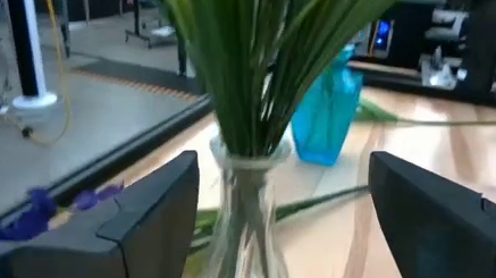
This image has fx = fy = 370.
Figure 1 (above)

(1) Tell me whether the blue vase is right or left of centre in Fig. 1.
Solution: right
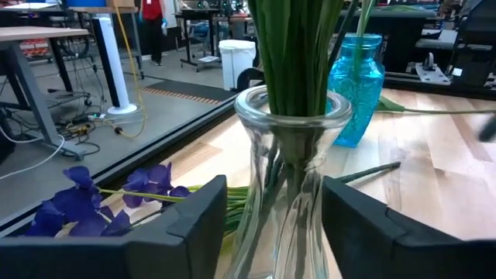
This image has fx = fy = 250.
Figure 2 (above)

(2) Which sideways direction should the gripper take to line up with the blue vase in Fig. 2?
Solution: right
